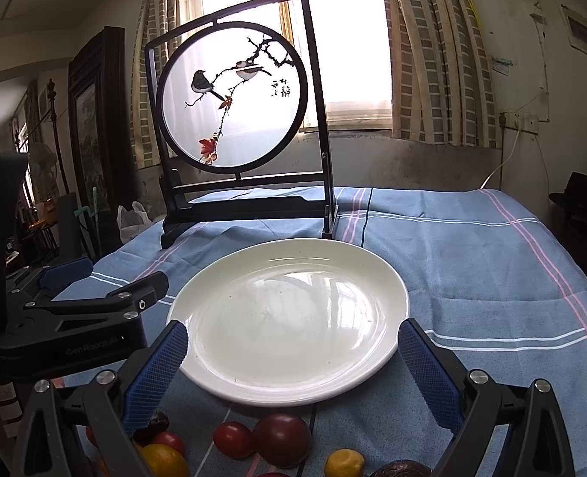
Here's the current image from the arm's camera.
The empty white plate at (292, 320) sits 273 mm from the camera.
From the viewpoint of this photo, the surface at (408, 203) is 546 mm away.
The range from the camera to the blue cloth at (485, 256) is 326 mm.
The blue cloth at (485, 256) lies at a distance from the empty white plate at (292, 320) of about 306 mm.
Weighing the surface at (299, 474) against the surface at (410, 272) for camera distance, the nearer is the surface at (299, 474).
